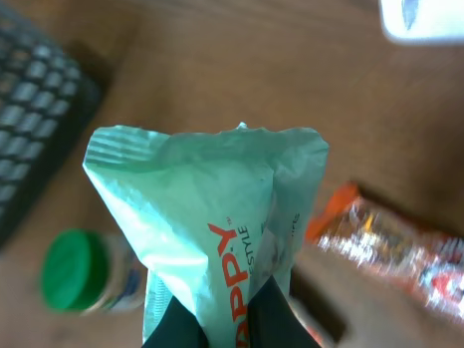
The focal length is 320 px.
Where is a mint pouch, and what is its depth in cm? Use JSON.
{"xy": [207, 193], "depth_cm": 7.6}
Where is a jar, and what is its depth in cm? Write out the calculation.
Position in the image: (93, 274)
Opposite edges: (91, 311), (95, 233)
Size in pixels = √((95 − 91)² + (311 − 233)²) = 78 px
Actual size ≈ 6.1 cm
Depth = focal length × actual size / size in pixels = 320 × 6.1 / 78 = 25.0 cm
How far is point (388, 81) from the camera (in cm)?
24.7
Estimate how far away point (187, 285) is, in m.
0.069
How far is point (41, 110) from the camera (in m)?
0.401
